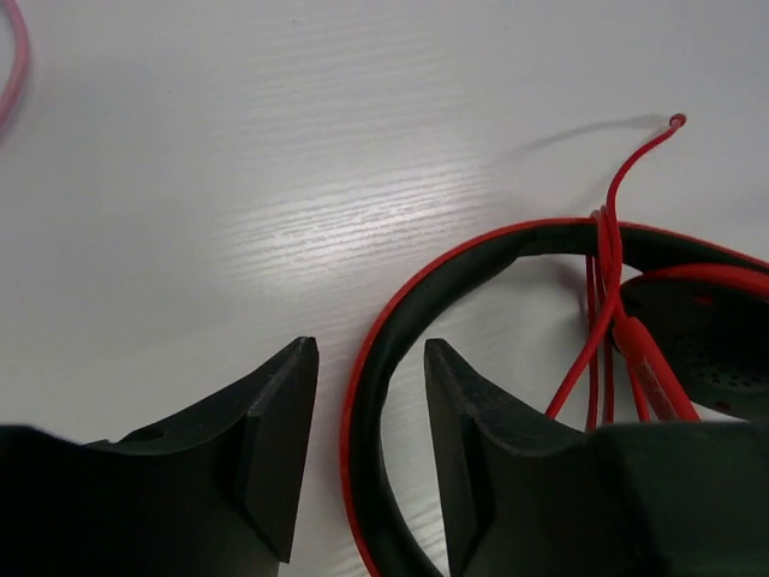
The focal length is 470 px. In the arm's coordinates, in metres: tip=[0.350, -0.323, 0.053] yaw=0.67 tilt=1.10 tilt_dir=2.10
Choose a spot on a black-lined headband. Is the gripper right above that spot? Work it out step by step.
Black-lined headband: at (395, 329)
Where the gripper would land: (357, 351)
Gap right in the image ~ 0.013 m
Gap up in the image ~ 0.007 m
Image right, in the arm's axes = (cos(yaw), sin(yaw)) = (cos(0.67), sin(0.67)) = (0.784, 0.621)
Image up, in the arm's axes = (-sin(yaw), cos(yaw)) = (-0.621, 0.784)
Move = gap right * image right + gap up * image up = 0.013 * (0.784, 0.621) + 0.007 * (-0.621, 0.784) = (0.006, 0.014) m
New position = tip + move = (0.350, -0.323) + (0.006, 0.014) = (0.356, -0.309) m
Distance to move = sqrt(0.006**2 + 0.014**2) = 0.015 m
Lined up (within 0.02 m)? 0.015 < 0.02, so yes
